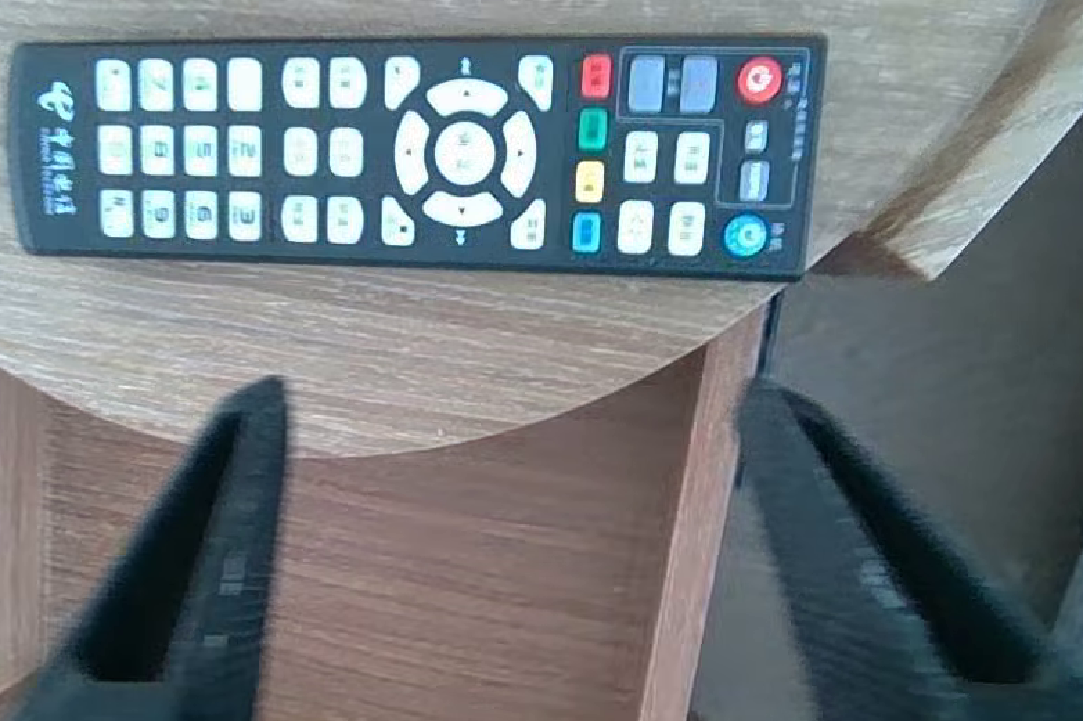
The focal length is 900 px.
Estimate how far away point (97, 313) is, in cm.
24.4
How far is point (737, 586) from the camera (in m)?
0.757
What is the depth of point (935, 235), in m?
0.187
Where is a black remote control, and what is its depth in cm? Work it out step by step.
Position in the image: (507, 154)
Edge pixels: (10, 157), (812, 157)
Size in pixels = 812 − 10 = 802 px
Actual size ≈ 18.8 cm
Depth = focal length × actual size ÷ size in pixels = 900 × 18.8 ÷ 802 = 21.1 cm
